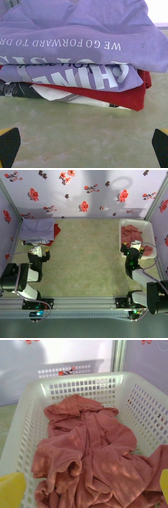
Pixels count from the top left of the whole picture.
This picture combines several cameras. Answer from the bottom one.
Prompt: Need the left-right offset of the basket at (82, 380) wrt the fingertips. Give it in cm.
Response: left: 2.2 cm

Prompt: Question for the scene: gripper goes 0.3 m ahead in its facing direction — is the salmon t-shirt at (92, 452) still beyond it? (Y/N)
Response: N

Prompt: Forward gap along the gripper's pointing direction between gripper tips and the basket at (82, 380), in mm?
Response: about 275 mm

